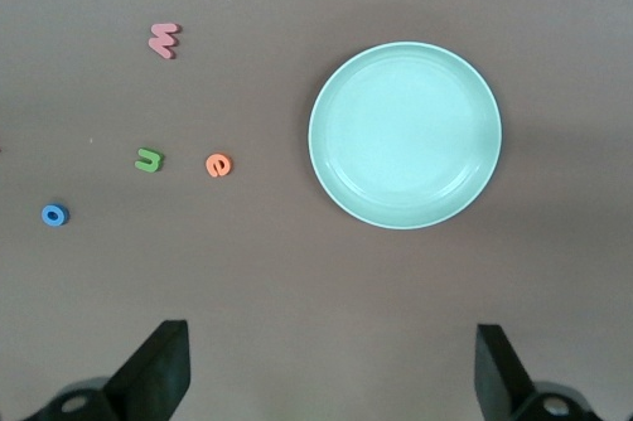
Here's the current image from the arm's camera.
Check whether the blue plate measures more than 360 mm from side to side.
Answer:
no
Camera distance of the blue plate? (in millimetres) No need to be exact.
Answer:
521
